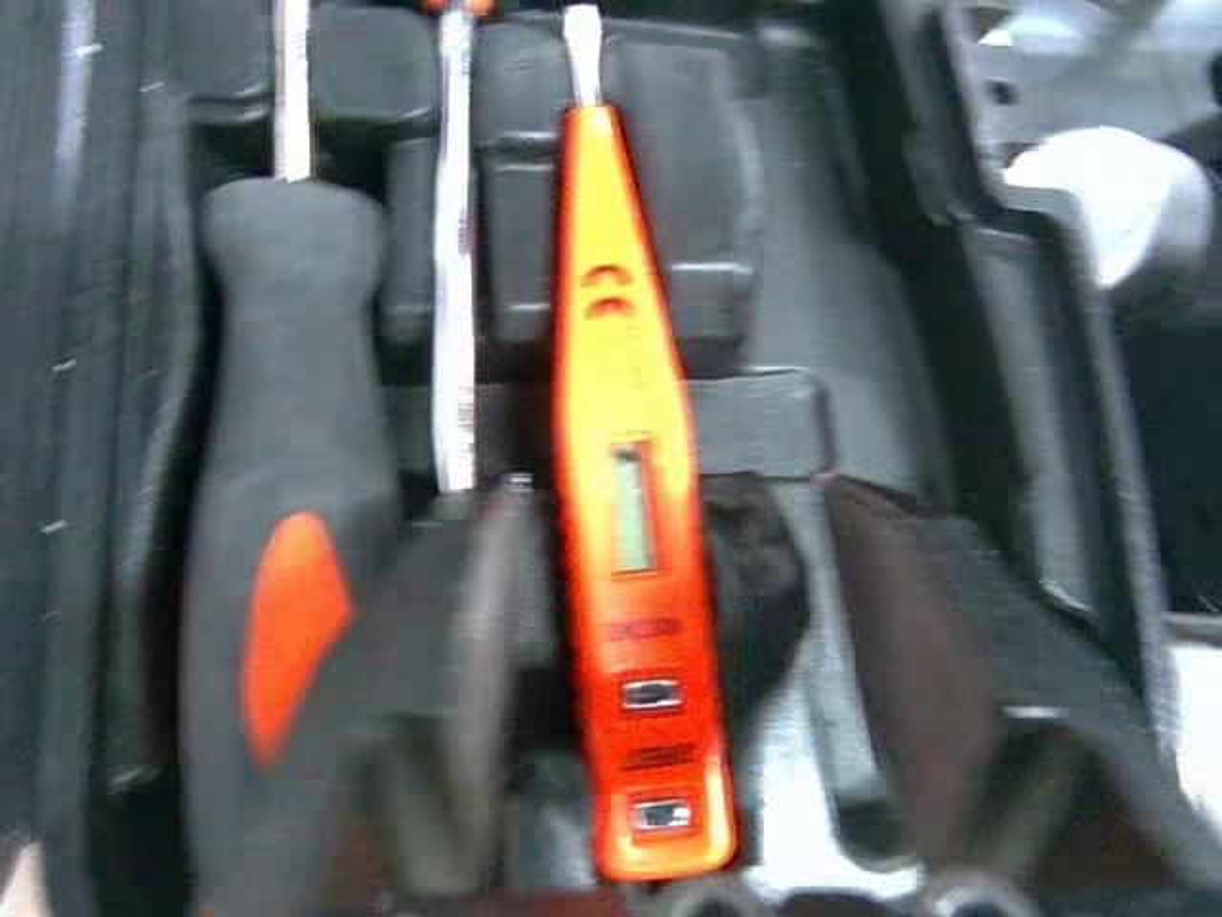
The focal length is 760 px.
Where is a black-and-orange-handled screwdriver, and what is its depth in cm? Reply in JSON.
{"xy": [283, 575], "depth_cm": 7.7}
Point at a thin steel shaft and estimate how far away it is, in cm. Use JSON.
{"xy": [453, 289], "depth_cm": 10.1}
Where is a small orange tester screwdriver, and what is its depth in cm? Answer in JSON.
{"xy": [627, 554], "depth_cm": 9.4}
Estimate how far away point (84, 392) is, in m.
0.081
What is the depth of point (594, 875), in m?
0.090
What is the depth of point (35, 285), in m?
0.083
